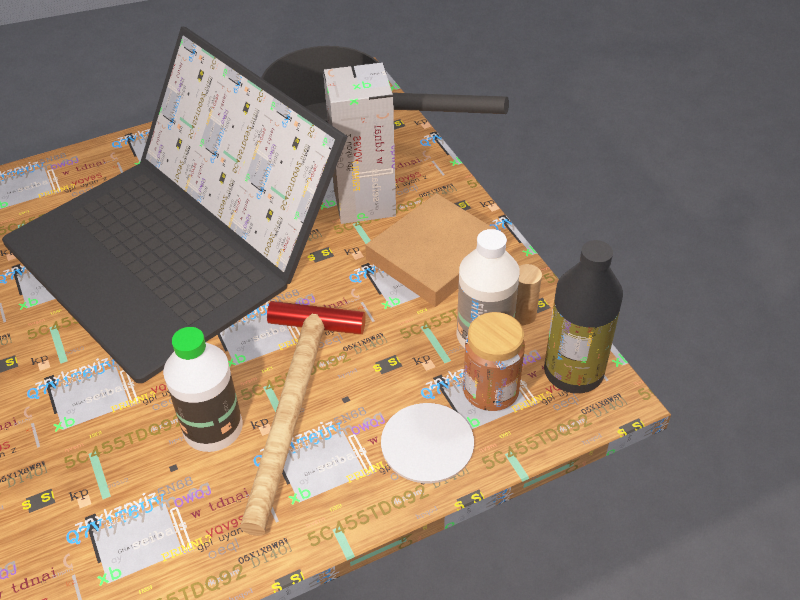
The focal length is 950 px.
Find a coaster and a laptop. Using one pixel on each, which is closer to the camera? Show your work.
Coaster: at (427, 443), depth ≈ 98.4 cm
Laptop: at (189, 213), depth ≈ 121.3 cm
Depths: 98.4 < 121.3
Closer to the camera: coaster
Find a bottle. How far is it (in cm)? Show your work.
Position in the image: (583, 321)
Edges: (553, 309), (616, 323)
Apparent size = √((616 − 553)² + (323 − 309)²) = 65 px
Physical size ≈ 6.5 cm
Distance = focal length × physical size / apparent size = 950 × 6.5 / 65 = 95.0 cm
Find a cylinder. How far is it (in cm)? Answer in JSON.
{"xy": [528, 294], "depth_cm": 105.6}
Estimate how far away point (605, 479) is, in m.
2.018
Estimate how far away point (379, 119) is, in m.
1.103
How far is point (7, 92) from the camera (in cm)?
299.1
